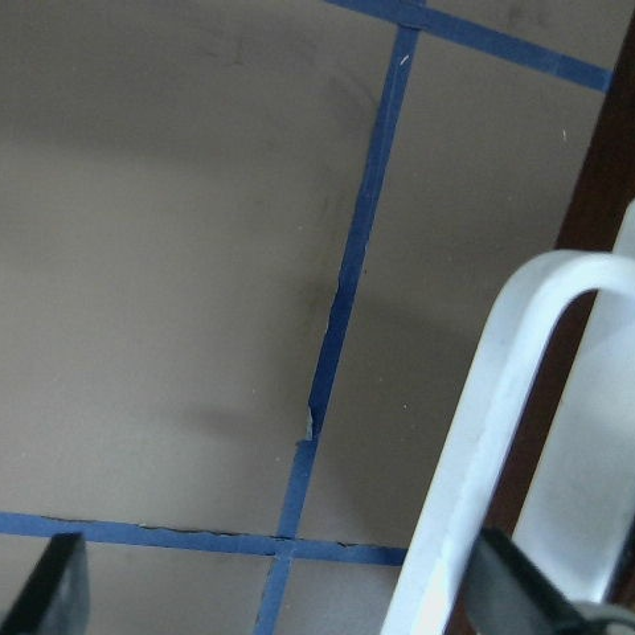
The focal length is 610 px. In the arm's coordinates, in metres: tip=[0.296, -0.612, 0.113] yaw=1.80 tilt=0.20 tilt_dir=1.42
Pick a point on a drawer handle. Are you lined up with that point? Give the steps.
Drawer handle: at (486, 437)
Where the gripper would land: (203, 407)
Gap right in the picture ≈ 0.043 m
Gap up in the picture ≈ 0.035 m (measured parallel to the ground, though from here the point appears below the landing spot)
Picture right, in the arm's axes = (cos(yaw), sin(yaw)) = (cos(1.80), sin(1.80)) = (-0.227, 0.974)
Picture up, in the arm's axes = (-sin(yaw), cos(yaw)) = (-0.974, -0.227)
Move = gap right · picture right + gap up · picture up = 0.043 · (-0.227, 0.974) + 0.035 · (-0.974, -0.227) = (-0.044, 0.034) m
Target = tip + move = (0.296, -0.612) + (-0.044, 0.034) = (0.252, -0.578) m
Distance to move = √((-0.044)² + 0.034²) = 0.056 m
Lined up (within 0.02 m)? 0.056 ≥ 0.02, so no
